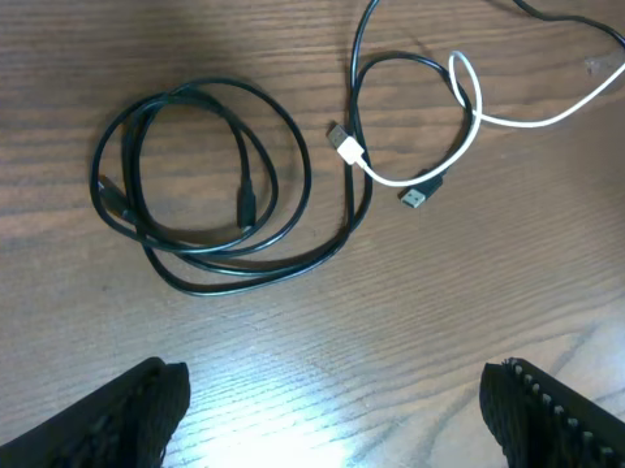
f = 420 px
Is the distance from the camera to point (150,388) smaller than the distance from the camera to point (16,21)? Yes or no?
Yes.

Looking at this photo, what's the depth of point (100,330)? Reply in plain English.
Around 25.1 cm.

How much is the distance from point (46,207) to point (150,388)? Reply in plain English.
Somewhere around 20.4 cm.

Point (621,351) or point (93,362): which one is nearer the camera? Reply in plain English.
Point (93,362) is nearer the lens.

What depth would a depth sensor at the camera report for point (46,207)? Reply in plain English.
About 24.8 cm.

Could you estimate how far point (357,150) is from the camera? Reply in plain English.
Roughly 29.6 cm.

